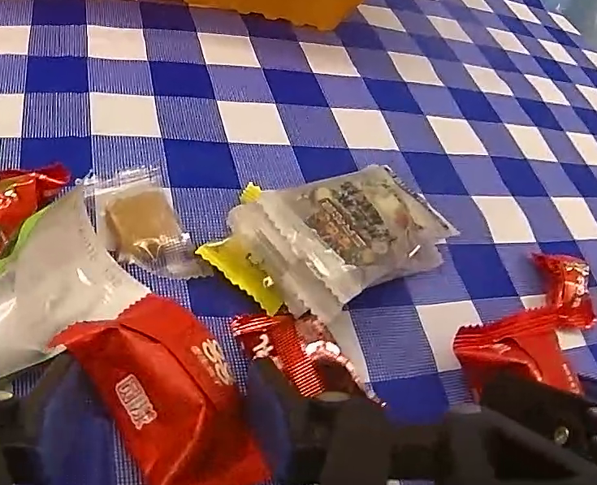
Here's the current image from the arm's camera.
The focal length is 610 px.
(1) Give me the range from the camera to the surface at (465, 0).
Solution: The surface at (465, 0) sits 431 mm from the camera.
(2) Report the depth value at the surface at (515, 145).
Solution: The distance from the camera to the surface at (515, 145) is 319 mm.
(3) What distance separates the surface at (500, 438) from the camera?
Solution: The depth of the surface at (500, 438) is 89 mm.
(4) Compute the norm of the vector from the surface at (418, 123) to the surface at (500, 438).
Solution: The surface at (418, 123) and the surface at (500, 438) are 231 mm apart.
